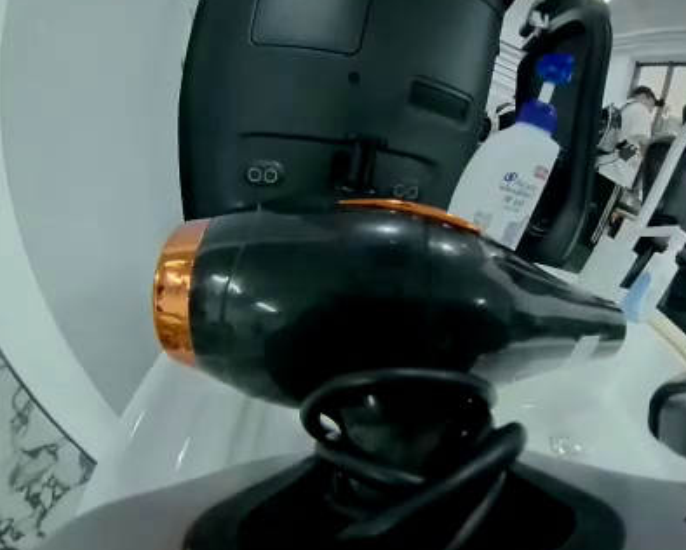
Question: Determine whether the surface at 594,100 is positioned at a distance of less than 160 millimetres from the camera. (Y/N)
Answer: N

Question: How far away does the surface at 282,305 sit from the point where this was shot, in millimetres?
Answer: 83 millimetres

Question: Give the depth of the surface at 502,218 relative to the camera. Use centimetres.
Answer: 22.4 centimetres

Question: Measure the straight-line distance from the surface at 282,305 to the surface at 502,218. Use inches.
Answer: 9.1 inches

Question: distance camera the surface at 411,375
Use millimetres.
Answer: 79 millimetres

